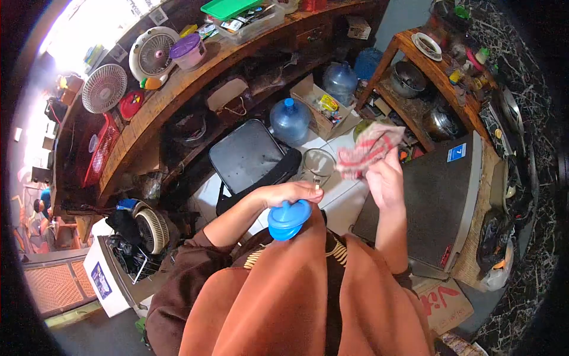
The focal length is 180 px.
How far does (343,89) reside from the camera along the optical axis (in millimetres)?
1336

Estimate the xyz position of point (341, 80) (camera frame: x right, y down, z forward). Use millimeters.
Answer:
(419, -831, 1263)

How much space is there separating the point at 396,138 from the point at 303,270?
0.253 meters

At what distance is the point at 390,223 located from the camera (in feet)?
0.929

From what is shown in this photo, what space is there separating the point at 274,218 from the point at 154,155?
0.960 meters

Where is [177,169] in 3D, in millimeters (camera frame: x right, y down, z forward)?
(-720, -90, 1017)

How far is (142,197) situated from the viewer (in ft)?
3.085

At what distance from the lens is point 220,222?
34.0cm

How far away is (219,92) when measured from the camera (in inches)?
49.38

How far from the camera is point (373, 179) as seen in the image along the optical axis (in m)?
0.291

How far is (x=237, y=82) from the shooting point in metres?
1.285

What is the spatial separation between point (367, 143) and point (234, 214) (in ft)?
0.890

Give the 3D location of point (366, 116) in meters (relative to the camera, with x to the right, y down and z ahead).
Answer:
(0.676, -0.591, 1.429)

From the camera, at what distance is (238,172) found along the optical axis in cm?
104.6

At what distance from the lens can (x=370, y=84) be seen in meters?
1.103
